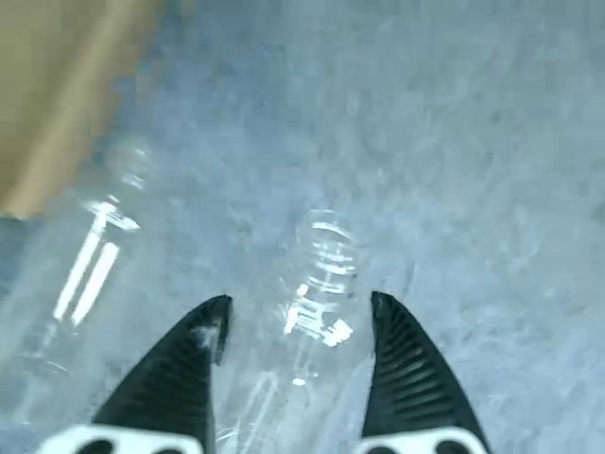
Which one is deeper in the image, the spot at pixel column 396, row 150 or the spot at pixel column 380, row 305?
The spot at pixel column 396, row 150
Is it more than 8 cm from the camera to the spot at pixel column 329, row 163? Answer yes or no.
Yes
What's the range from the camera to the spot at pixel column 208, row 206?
18.4 cm
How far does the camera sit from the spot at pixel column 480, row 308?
21.3 cm
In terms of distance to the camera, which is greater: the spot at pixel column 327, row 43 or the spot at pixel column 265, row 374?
The spot at pixel column 265, row 374
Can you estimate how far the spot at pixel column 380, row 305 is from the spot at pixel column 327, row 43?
11.3 cm
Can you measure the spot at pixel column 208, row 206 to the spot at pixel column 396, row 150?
8.6 cm
